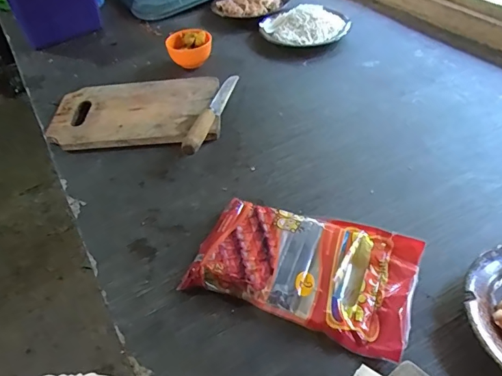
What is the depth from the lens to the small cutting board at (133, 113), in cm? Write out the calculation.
Opposite edges: (51, 120), (207, 107)
Real span parallel to the image plane ≈ 27.1 cm
Span in the image = √((207 − 51)² + (120 − 107)²) = 157 px
Focal length ≈ 420 px
Distance from the camera = focal length × real span ÷ span in the image = 420 × 27.1 ÷ 157 = 72.5 cm
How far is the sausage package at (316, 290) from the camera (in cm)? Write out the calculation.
Opposite edges: (199, 245), (412, 303)
Real span parallel to the image plane ≈ 24.9 cm
Span in the image = √((412 − 199)² + (303 − 245)²) = 221 px
Distance from the camera = focal length × real span ÷ span in the image = 420 × 24.9 ÷ 221 = 47.3 cm
